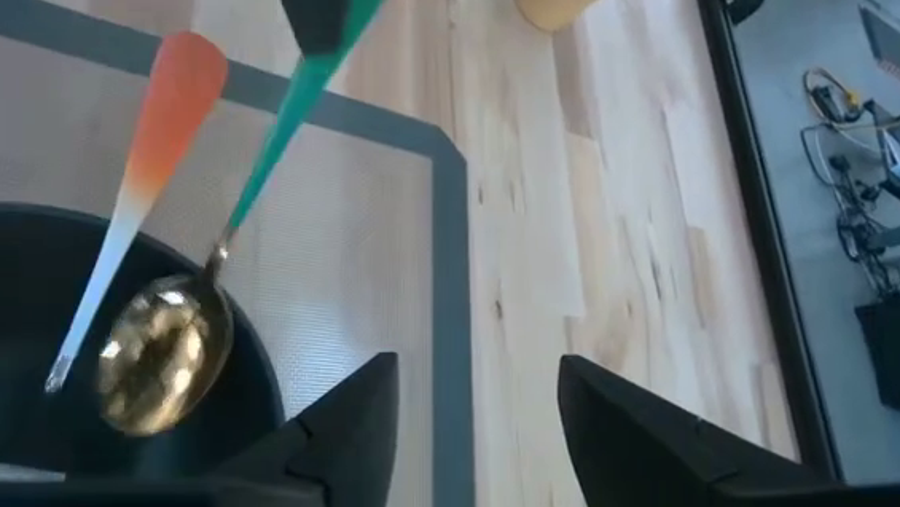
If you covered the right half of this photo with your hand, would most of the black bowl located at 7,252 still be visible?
yes
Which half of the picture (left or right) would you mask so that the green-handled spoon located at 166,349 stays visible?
right
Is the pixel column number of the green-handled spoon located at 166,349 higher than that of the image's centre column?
no
